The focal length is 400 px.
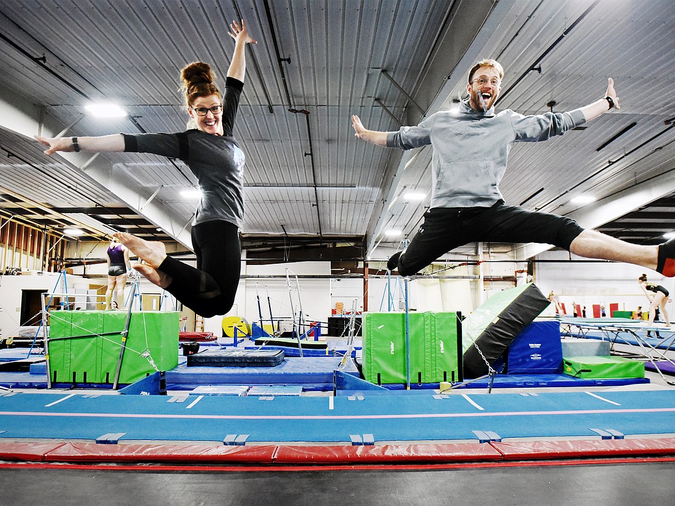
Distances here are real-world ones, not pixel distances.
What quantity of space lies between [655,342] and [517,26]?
7820 millimetres

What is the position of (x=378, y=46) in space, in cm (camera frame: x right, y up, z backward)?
(49, 246, -470)

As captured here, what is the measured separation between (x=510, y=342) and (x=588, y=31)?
393 cm

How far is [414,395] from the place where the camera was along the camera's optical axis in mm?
4099

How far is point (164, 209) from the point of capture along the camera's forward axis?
414 inches

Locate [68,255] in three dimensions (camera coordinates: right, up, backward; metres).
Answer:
(-10.27, -0.10, -15.42)

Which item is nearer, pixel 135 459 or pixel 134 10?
pixel 135 459

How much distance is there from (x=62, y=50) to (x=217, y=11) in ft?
6.95

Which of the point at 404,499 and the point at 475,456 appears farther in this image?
the point at 475,456

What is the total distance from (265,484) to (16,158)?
8.15 meters

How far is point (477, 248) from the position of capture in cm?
1630

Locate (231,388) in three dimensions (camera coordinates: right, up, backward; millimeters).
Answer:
(-1274, -1630, -4818)

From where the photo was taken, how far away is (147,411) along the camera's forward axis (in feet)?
11.2

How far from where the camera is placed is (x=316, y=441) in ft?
9.22

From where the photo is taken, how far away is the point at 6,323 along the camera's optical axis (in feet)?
37.7

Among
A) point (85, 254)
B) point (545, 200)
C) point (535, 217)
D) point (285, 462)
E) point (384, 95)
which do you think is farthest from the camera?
point (85, 254)

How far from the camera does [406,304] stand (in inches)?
182

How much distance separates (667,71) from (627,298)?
47.0 ft

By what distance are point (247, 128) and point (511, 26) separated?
4.02 m

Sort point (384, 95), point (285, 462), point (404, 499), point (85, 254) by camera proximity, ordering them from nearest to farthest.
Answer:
point (404, 499)
point (285, 462)
point (384, 95)
point (85, 254)

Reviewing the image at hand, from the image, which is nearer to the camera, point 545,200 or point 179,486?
point 179,486

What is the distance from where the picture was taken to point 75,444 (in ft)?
9.08

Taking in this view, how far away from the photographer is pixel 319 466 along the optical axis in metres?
2.54
